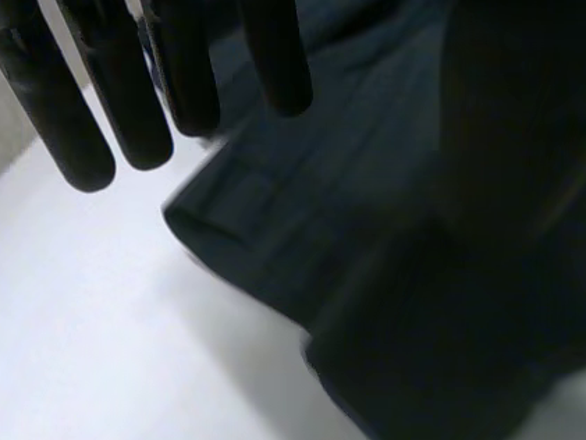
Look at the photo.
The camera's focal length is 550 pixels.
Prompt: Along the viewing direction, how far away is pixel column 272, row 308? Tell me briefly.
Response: Roughly 24.0 centimetres from the viewpoint.

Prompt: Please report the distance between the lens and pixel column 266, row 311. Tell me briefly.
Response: Approximately 24.1 centimetres.

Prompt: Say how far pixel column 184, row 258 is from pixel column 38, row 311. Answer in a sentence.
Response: It comes to 13.0 centimetres.

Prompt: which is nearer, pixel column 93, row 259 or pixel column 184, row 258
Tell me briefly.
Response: pixel column 184, row 258

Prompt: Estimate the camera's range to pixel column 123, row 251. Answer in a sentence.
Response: The camera is 34.3 centimetres from pixel column 123, row 251.

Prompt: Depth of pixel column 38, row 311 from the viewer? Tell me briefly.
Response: 35.5 centimetres.

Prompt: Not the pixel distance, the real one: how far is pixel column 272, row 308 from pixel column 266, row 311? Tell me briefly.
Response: ~0.3 centimetres

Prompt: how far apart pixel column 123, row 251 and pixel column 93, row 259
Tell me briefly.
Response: About 3.0 centimetres.

